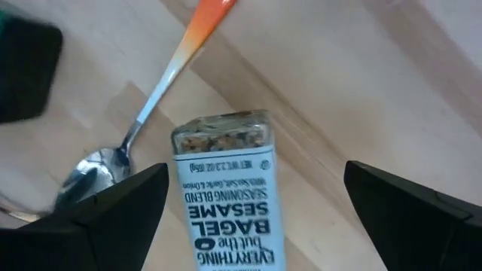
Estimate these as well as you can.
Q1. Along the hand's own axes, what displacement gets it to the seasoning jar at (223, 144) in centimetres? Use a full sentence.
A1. Expressed in the hand's own frame, the displacement to the seasoning jar at (223, 144) is 1.7 cm left, 1.8 cm up and 0.6 cm back.

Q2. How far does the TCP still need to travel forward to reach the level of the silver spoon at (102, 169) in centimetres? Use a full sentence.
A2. Depth-wise, along the approach, the silver spoon at (102, 169) lies in front of the fingers by 2.7 cm.

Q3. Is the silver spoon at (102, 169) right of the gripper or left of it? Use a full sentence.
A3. Aligning the TCP with the silver spoon at (102, 169) requires a shift to the left.

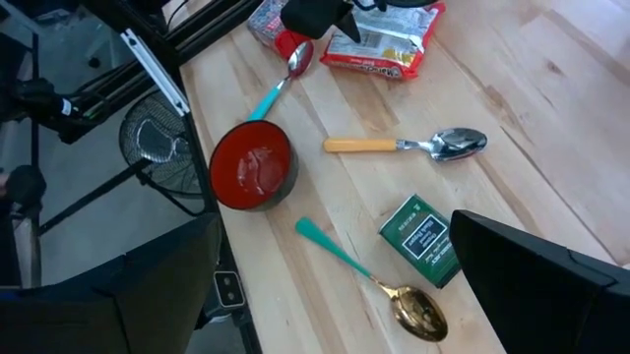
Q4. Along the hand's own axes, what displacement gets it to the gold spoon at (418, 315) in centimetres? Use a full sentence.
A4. Expressed in the hand's own frame, the displacement to the gold spoon at (418, 315) is 9.1 cm right, 17.9 cm down and 14.4 cm forward.

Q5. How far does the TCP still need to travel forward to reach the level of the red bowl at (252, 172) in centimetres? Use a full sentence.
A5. Depth-wise, along the approach, the red bowl at (252, 172) lies in front of the fingers by 29.3 cm.

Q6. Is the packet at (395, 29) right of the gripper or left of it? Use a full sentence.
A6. Aligning the TCP with the packet at (395, 29) requires a shift to the right.

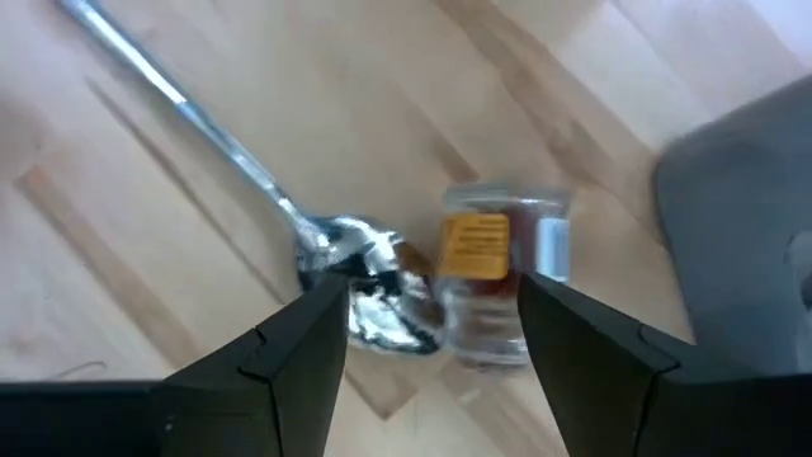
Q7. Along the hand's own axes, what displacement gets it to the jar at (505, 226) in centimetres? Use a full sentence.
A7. Expressed in the hand's own frame, the displacement to the jar at (505, 226) is 1.8 cm right, 1.4 cm up and 1.4 cm forward.

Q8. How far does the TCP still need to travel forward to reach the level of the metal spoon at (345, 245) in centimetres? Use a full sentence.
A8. Depth-wise, along the approach, the metal spoon at (345, 245) lies in front of the fingers by 3.8 cm.

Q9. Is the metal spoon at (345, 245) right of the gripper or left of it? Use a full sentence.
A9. Aligning the TCP with the metal spoon at (345, 245) requires a shift to the left.

